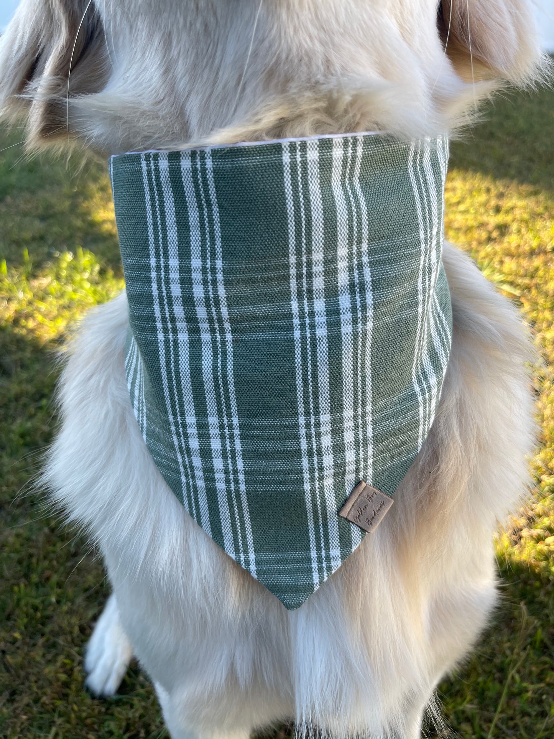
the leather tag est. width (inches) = 1.0
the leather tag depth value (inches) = 18.3
